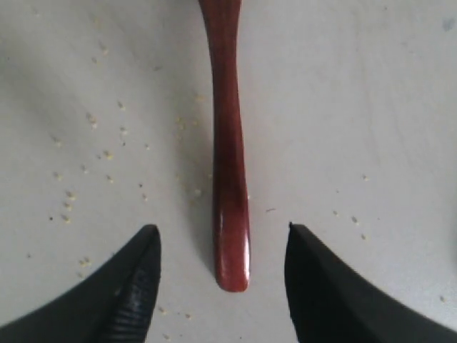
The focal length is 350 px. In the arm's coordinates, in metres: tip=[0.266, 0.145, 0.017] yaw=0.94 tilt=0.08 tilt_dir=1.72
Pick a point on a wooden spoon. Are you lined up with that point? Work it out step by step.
Wooden spoon: at (221, 13)
Going straight down, the gripper lands at: (222, 226)
Offset right in the picture ≈ -0.002 m
Offset up in the picture ≈ 0.075 m
Picture right, in the arm's axes = (cos(yaw), sin(yaw)) = (cos(0.94), sin(0.94)) = (0.590, 0.808)
Picture up, in the arm's axes = (-sin(yaw), cos(yaw)) = (-0.808, 0.590)
Move = offset right × picture right + offset up × picture up = -0.002 × (0.590, 0.808) + 0.075 × (-0.808, 0.590) = (-0.062, 0.043) m
Goal = tip + move = (0.266, 0.145) + (-0.062, 0.043) = (0.204, 0.188) m
Length of the move = √((-0.062)² + 0.043²) = 0.075 m
Lined up (within 0.02 m)? 0.075 ≥ 0.02, so no
